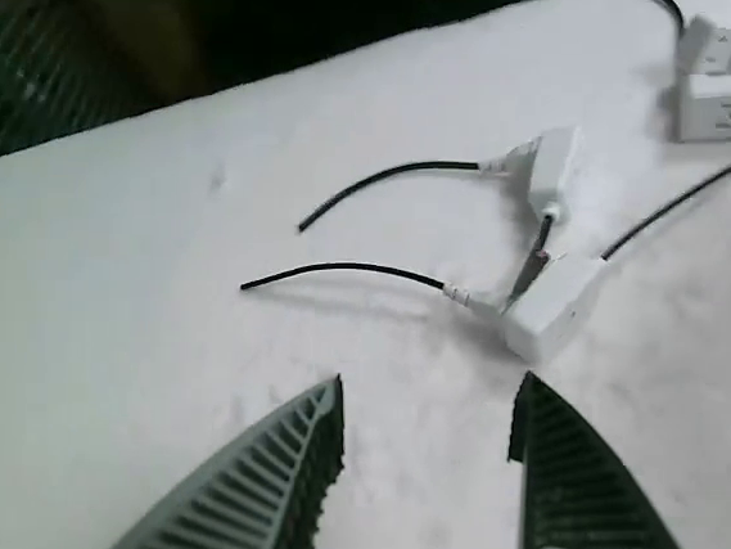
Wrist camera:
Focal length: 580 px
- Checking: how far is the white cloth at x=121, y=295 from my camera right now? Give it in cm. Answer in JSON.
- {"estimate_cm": 32.6}
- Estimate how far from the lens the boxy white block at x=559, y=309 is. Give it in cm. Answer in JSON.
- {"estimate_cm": 23.5}
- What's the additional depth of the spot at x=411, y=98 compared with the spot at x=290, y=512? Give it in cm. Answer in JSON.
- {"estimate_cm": 25.7}
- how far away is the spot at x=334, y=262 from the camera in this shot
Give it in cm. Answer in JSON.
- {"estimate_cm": 30.0}
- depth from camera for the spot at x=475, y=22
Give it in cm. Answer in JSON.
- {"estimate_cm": 36.9}
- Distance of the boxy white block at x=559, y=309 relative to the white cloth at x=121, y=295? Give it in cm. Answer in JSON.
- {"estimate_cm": 23.2}
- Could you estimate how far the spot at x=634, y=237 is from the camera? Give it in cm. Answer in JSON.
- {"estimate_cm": 26.3}
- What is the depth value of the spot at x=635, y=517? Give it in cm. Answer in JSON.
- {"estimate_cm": 8.6}
